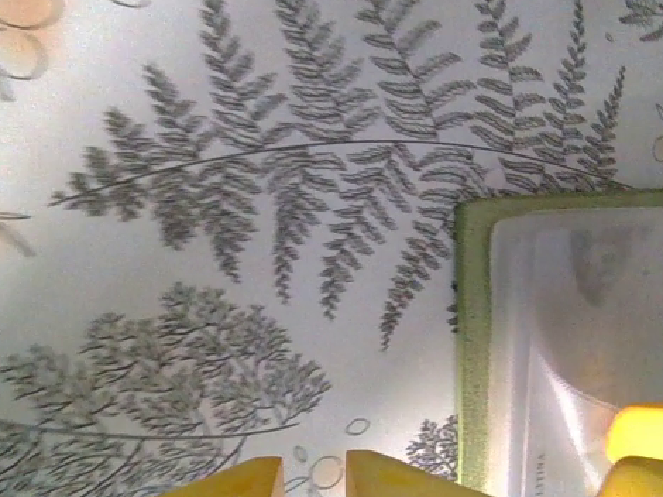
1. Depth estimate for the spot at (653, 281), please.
6.5 in.
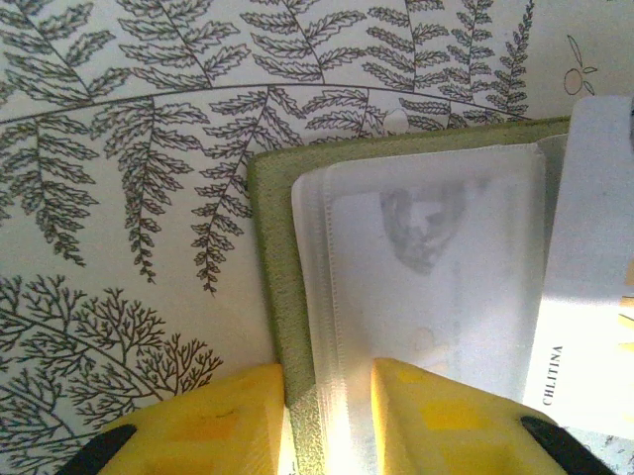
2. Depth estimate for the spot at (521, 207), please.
4.2 in.
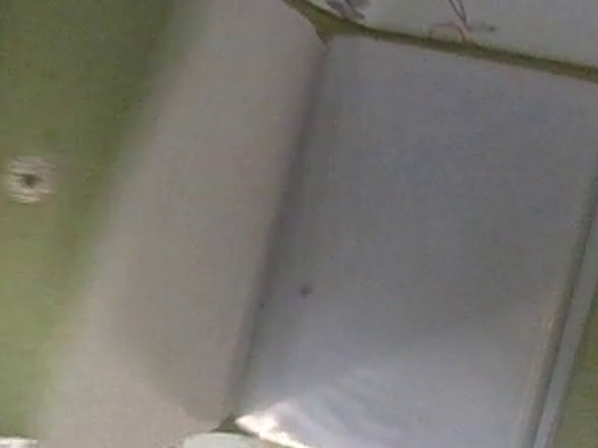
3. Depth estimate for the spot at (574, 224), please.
6.6 in.
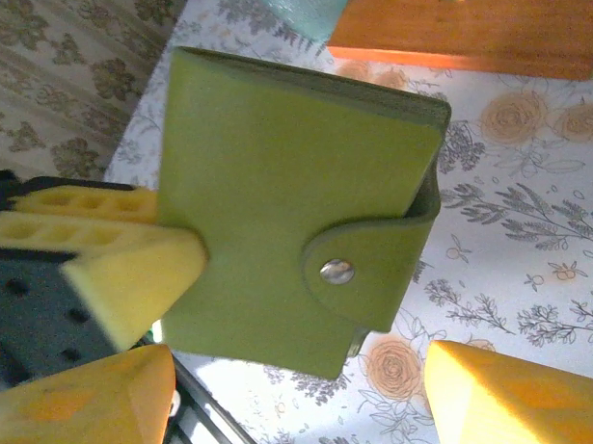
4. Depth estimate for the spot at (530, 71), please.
10.1 in.
